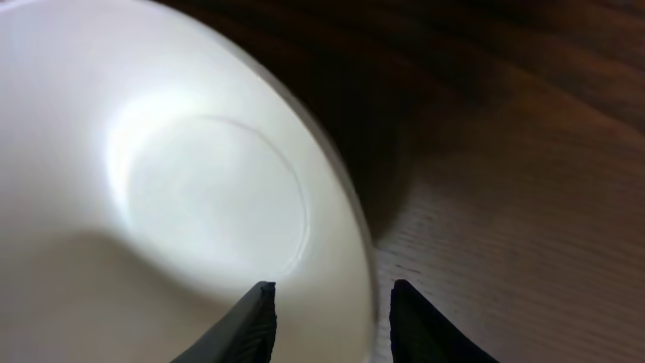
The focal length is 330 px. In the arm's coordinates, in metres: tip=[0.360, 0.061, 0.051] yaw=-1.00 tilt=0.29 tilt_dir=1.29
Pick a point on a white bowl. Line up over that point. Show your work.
White bowl: at (181, 202)
Going straight down, the gripper lands at: (349, 221)
Error right in the picture ≈ -0.089 m
Error up in the picture ≈ 0.004 m
Picture right, in the arm's axes = (cos(yaw), sin(yaw)) = (cos(-1.00), sin(-1.00)) = (0.540, -0.841)
Picture up, in the arm's axes = (-sin(yaw), cos(yaw)) = (0.841, 0.540)
Move = error right × picture right + error up × picture up = -0.089 × (0.540, -0.841) + 0.004 × (0.841, 0.540) = (-0.045, 0.077) m
Target = tip + move = (0.360, 0.061) + (-0.045, 0.077) = (0.315, 0.138) m
Distance to move = √((-0.045)² + 0.077²) = 0.089 m
Lined up already (within 0.02 m)? 0.089 ≥ 0.02, so no
